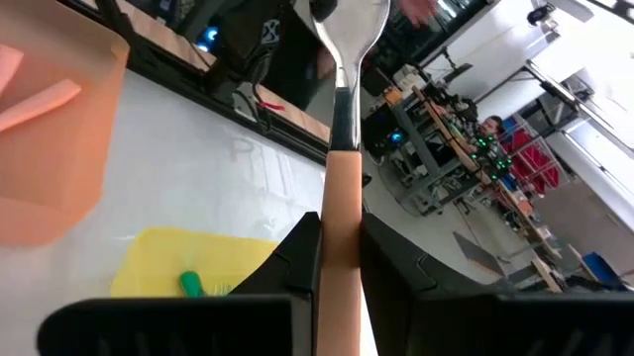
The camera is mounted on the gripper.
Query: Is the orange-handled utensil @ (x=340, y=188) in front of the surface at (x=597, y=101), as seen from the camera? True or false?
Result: True.
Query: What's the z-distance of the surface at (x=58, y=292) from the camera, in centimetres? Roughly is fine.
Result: The camera is 24cm from the surface at (x=58, y=292).
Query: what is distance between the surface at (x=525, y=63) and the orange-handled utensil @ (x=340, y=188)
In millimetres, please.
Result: My estimate is 5758mm.
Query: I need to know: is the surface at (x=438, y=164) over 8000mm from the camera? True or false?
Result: False.
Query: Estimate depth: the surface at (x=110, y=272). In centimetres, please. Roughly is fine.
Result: Depth: 28cm.
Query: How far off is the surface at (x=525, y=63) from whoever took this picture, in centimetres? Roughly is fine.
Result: Maybe 469cm.
